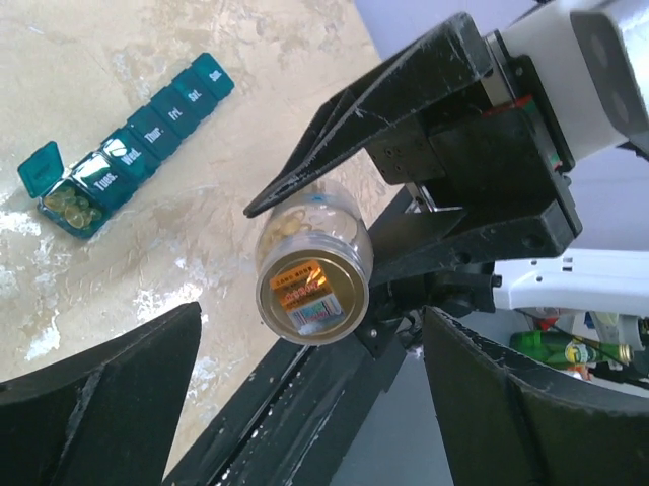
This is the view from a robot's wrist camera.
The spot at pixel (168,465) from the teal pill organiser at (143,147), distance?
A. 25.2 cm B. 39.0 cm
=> A. 25.2 cm
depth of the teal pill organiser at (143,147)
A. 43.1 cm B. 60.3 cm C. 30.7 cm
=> C. 30.7 cm
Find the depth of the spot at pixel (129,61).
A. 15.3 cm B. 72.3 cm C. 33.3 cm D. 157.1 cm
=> C. 33.3 cm
